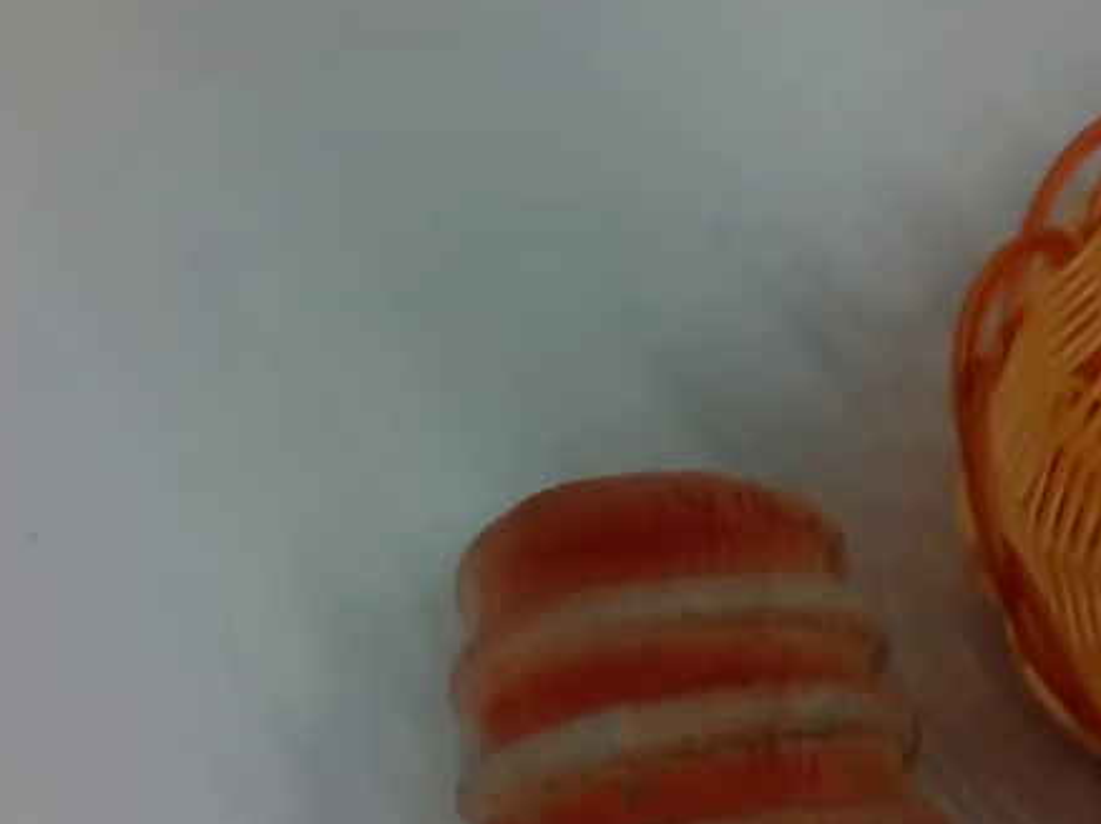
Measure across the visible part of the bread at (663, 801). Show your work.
Physical size ≈ 5.6 cm
Edge pixels: (470, 821), (913, 776)
Size in the image = sqrt((913 - 470)^2 + (821 - 776)^2) = 445 px
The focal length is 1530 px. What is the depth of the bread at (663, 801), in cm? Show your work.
Depth = focal length * physical size / size in the image = 1530 * 5.6 / 445 = 19.3 cm
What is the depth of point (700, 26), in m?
0.29
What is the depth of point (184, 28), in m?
0.27
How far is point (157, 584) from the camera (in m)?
0.23
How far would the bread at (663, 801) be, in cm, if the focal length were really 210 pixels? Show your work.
Depth = focal length * physical size / size in the image = 210 * 5.6 / 445 = 2.6 cm
